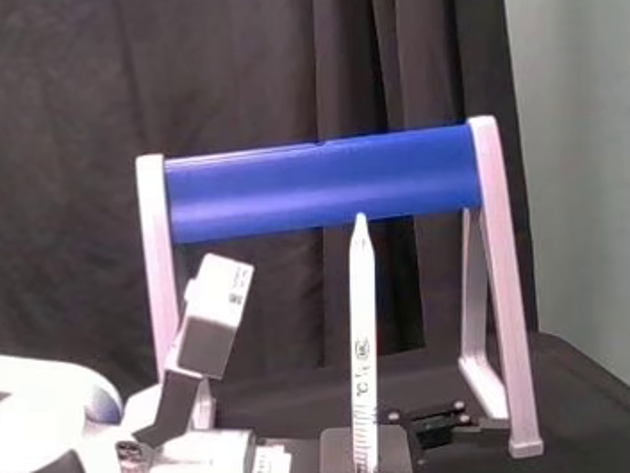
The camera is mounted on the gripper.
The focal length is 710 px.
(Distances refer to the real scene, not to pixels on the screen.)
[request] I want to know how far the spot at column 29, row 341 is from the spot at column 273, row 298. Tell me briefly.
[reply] Around 54.5 cm, point to point.
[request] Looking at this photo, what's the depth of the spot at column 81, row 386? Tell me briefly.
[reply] Roughly 42.7 cm from the viewpoint.
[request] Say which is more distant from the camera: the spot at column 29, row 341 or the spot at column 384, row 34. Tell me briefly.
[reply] The spot at column 29, row 341 is deeper.
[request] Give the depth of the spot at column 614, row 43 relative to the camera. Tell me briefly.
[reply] I'd say 103.8 cm.
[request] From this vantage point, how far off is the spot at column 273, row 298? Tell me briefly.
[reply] 120.2 cm from the camera.
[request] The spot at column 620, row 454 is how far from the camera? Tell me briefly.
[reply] Maybe 58.0 cm.
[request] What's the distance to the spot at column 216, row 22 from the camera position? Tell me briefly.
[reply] About 119.1 cm.
